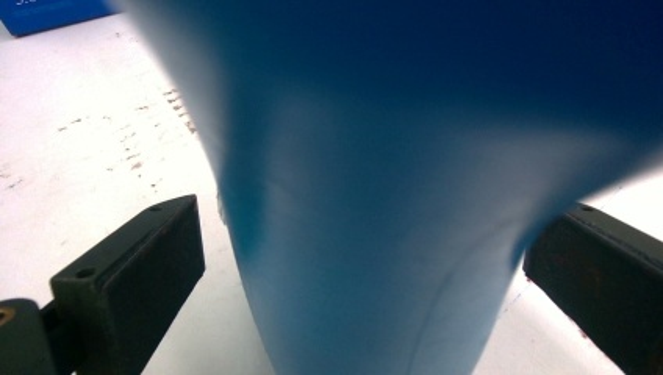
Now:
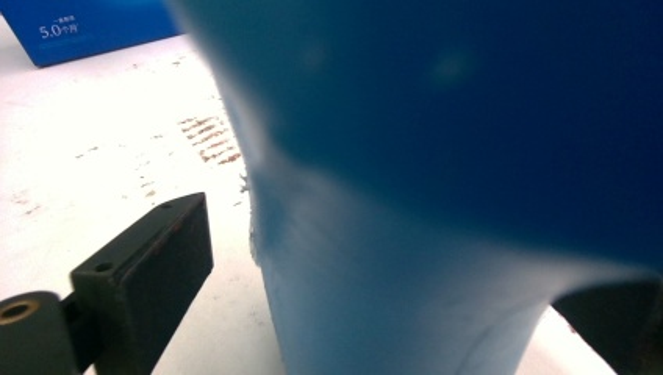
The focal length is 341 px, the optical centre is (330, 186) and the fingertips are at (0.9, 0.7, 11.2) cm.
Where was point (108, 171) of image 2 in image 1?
[93, 143]
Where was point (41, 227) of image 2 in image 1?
[25, 201]
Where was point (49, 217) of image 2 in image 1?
[32, 191]
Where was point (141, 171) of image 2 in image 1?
[127, 143]
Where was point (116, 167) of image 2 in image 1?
[101, 140]
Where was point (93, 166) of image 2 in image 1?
[76, 138]
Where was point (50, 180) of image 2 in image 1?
[33, 153]
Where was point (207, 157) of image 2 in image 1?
[194, 128]
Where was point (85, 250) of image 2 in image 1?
[70, 223]
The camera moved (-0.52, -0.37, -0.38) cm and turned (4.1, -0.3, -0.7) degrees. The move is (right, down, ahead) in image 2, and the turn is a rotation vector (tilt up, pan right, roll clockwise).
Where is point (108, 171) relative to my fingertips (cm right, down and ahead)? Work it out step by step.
In image 1: (93, 143)
Lens distortion: small, but the shift is too small to rely on once the turn is undone
Depth by eye ≈ 23.0 cm
Right of the camera ≈ -15.1 cm
Down from the camera ≈ -1.1 cm
From the fingertips = (right, down, depth) - fingertips = (-15.1, -1.1, 23.0) - (0.9, 0.7, 11.2) = (-16.0, -1.8, 11.8) cm
Would closing now pinch that exact spot? no
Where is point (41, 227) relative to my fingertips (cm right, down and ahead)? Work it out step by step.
In image 1: (25, 201)
Lens distortion: small
With the camera's turn undone = (25, 201) rotated by (-4.1, 0.3, 0.7) degrees = (26, 222)
Disparity in x = 26 - 41 = -15 px
Pixels from centre = 26 - 330 = -304 px
Depth = (focal length × move right - pixels from centre × move ahead) / disparity = (341 × (-0.52) - (-304) × (-0.38)) / (-15) = (-177.32 - 115.52) / (-15) = -292.84 / (-15) = 19.5 cm
Right of the camera ≈ -16.7 cm
Down from the camera ≈ 2.3 cm
From the fingertips = (right, down, depth) - fingertips = (-16.7, 2.3, 19.5) - (0.9, 0.7, 11.2) = (-17.6, 1.6, 8.3) cm
Would closing now pinch that exact spot? no
